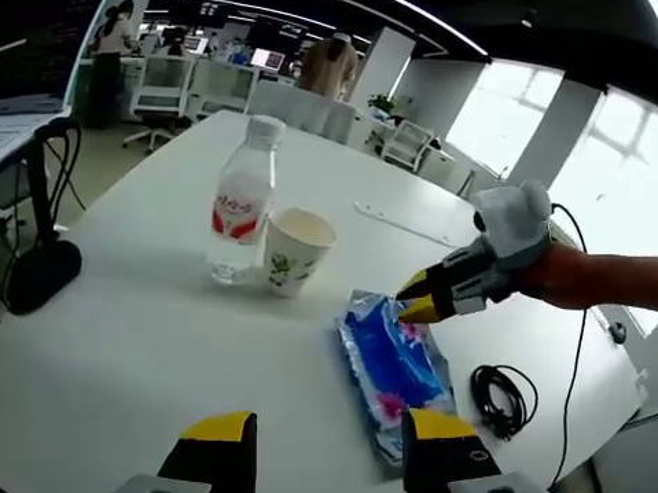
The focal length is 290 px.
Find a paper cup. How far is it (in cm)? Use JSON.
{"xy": [294, 249], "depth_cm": 27.7}
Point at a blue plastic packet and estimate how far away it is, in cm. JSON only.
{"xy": [393, 365], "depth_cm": 26.7}
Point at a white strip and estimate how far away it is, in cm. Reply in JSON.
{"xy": [404, 221], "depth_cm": 65.4}
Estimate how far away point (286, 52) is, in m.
2.507
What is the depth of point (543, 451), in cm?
28.6
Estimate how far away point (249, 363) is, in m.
0.246
